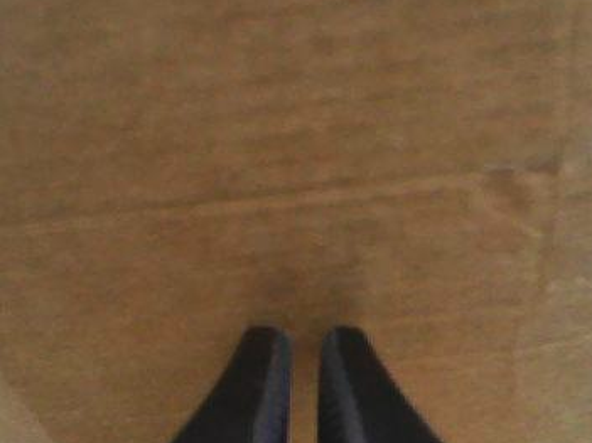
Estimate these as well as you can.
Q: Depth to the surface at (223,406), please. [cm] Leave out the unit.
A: 9.5
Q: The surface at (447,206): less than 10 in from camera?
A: Yes.
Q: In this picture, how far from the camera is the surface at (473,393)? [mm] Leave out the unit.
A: 143
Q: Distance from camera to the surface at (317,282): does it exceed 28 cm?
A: No.
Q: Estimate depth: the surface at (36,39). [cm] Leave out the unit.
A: 6.3
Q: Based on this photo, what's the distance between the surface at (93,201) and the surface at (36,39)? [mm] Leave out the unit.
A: 42
